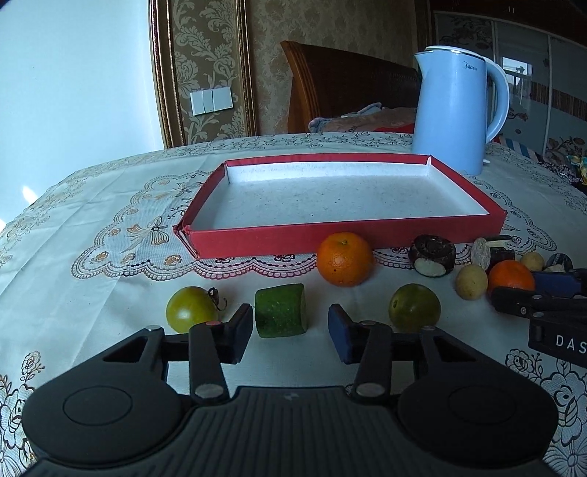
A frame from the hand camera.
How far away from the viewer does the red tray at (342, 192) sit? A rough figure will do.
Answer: 13 inches or so.
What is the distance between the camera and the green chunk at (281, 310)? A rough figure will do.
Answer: It's about 6 inches away.
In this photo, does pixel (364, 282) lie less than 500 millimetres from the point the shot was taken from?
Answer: Yep.
